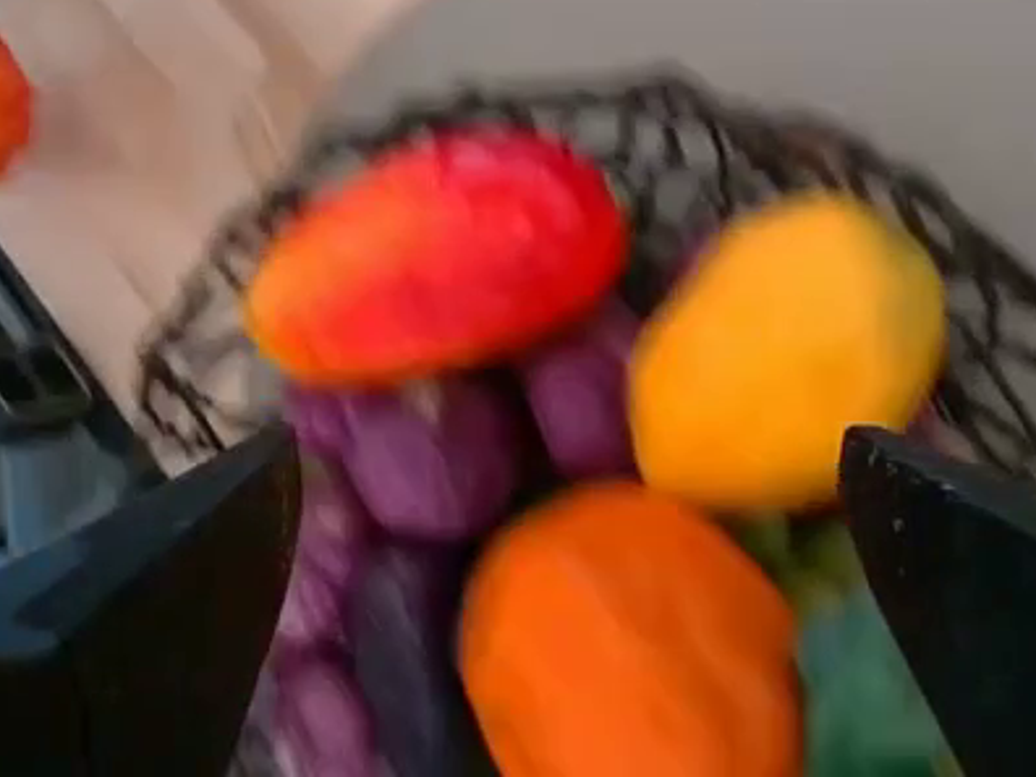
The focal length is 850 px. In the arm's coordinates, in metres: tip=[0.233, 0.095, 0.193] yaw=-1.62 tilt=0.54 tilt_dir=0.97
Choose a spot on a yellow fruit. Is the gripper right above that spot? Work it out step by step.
Yellow fruit: pixel (791, 344)
Spot straight below the gripper: (721, 376)
Error right in the image: about 0.014 m
Error up in the image: about 0.008 m
Image right, in the arm's axes = (cos(yaw), sin(yaw)) = (cos(-1.62), sin(-1.62)) = (-0.049, -0.999)
Image up, in the arm's axes = (-sin(yaw), cos(yaw)) = (0.999, -0.049)
Move = error right * image right + error up * image up = 0.014 * (-0.049, -0.999) + 0.008 * (0.999, -0.049) = (0.007, -0.014) m
New position = tip + move = (0.233, 0.095) + (0.007, -0.014) = (0.240, 0.081) m
Length of the move = sqrt(0.007^2 + (-0.014)^2) = 0.016 m
Lined up (within 0.02 m)? 0.016 < 0.02, so yes
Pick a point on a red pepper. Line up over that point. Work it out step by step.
Red pepper: pixel (453, 255)
Spot straight below the gripper: (721, 376)
Error right in the image: about -0.064 m
Error up in the image: about 0.025 m
Image right, in the arm's axes = (cos(yaw), sin(yaw)) = (cos(-1.62), sin(-1.62)) = (-0.049, -0.999)
Image up, in the arm's axes = (-sin(yaw), cos(yaw)) = (0.999, -0.049)
Move = error right * image right + error up * image up = -0.064 * (-0.049, -0.999) + 0.025 * (0.999, -0.049) = (0.028, 0.063) m
New position = tip + move = (0.233, 0.095) + (0.028, 0.063) = (0.261, 0.158) m
Length of the move = sqrt(0.028^2 + 0.063^2) = 0.069 m
Already lined up (within 0.02 m)? 0.069 >= 0.02, so no
